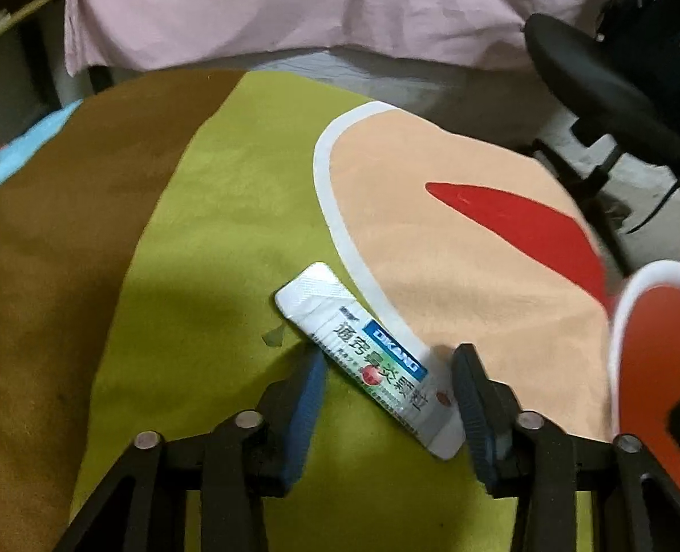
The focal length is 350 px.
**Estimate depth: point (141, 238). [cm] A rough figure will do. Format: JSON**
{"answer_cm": 13}

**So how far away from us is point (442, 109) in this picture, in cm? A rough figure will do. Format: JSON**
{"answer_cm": 92}

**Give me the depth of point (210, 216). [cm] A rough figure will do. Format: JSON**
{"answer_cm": 13}

